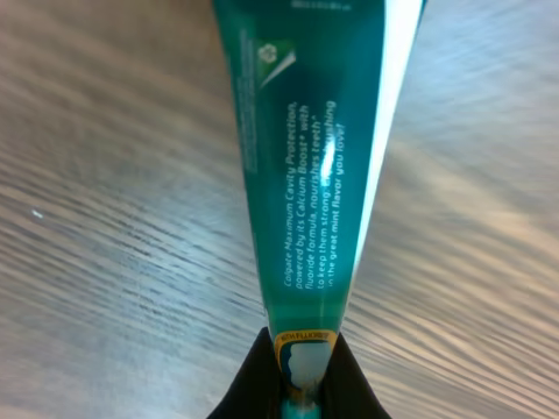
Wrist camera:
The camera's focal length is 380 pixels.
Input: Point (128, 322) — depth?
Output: Roughly 5.2 inches.
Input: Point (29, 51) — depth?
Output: Roughly 3.8 inches.
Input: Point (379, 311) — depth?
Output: Roughly 4.8 inches.
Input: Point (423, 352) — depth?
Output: Roughly 5.1 inches.
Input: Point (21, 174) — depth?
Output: Roughly 4.4 inches.
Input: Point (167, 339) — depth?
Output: Roughly 5.3 inches.
